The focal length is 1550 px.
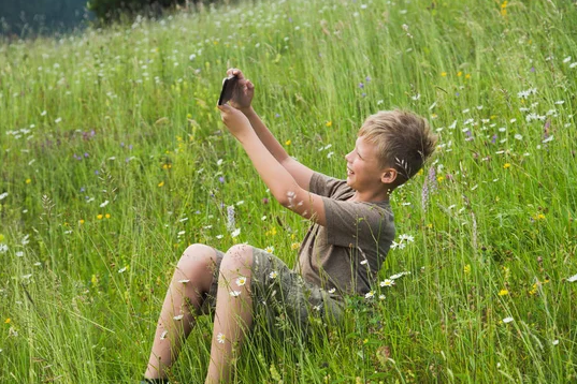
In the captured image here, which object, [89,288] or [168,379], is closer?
[168,379]

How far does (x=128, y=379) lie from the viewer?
504 centimetres

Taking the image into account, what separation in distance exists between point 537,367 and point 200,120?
21.5ft

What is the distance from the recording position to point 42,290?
5495 millimetres

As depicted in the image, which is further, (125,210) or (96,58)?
(96,58)

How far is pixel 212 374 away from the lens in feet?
15.3

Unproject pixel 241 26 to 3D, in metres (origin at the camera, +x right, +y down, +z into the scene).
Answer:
(-0.44, -1.54, 14.36)

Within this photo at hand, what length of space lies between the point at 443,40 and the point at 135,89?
2.69 m

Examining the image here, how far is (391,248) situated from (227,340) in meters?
1.27

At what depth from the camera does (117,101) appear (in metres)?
11.1

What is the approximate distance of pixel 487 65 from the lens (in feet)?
27.8

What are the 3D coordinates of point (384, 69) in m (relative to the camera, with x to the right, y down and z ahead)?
(0.58, -0.75, 9.43)

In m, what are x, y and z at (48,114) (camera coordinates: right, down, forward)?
(-1.85, -0.60, 11.97)

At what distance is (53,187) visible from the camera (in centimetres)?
896

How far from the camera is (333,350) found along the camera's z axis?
4615 mm

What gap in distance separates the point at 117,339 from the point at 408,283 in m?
1.15

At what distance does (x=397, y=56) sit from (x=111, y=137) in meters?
1.82

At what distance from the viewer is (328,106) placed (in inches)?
343

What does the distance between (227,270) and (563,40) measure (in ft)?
13.8

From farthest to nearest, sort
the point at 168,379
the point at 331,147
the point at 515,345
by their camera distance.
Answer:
the point at 331,147 > the point at 168,379 > the point at 515,345

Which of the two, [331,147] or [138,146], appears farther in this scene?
[138,146]

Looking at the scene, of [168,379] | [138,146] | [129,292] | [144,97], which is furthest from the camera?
[144,97]

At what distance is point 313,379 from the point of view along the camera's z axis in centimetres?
437
